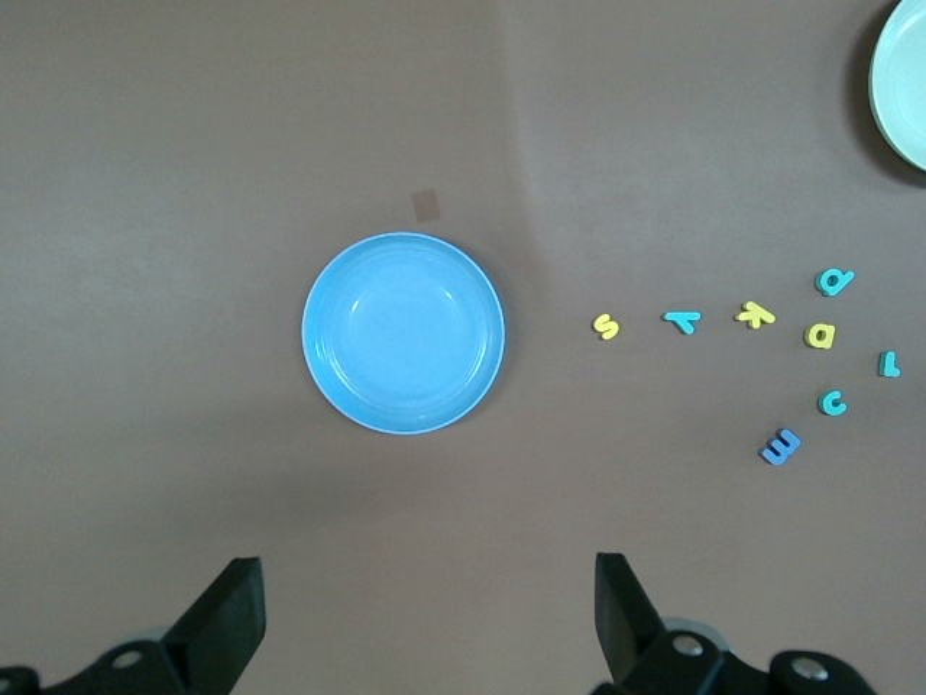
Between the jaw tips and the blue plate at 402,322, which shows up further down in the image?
In the image, the jaw tips appear further down.
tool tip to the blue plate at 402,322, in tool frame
0.056 meters left, 0.058 meters up and 0.411 meters forward to reach the blue plate at 402,322.
